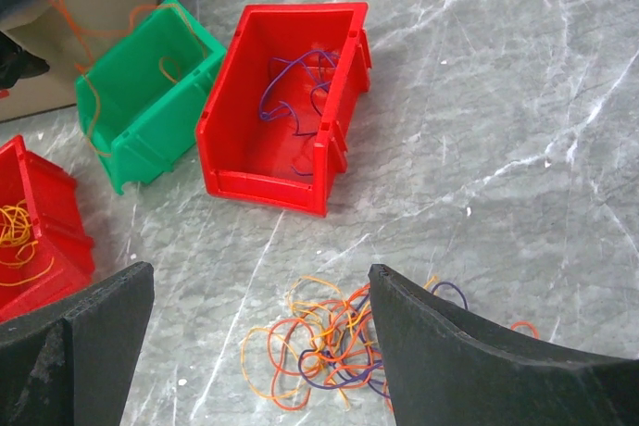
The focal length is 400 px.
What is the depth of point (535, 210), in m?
0.315
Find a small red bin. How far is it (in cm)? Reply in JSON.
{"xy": [281, 182], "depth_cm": 34.6}
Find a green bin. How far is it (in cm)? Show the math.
Position in the image: (161, 130)
Edge pixels: (104, 54), (194, 144)
Apparent size = sqrt((194 - 104)^2 + (144 - 54)^2) = 127 px
Real size: about 13.5 cm
Depth = focal length * real size / apparent size = 400 * 13.5 / 127 = 42.5 cm
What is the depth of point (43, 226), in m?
0.382
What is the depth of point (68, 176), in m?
0.482
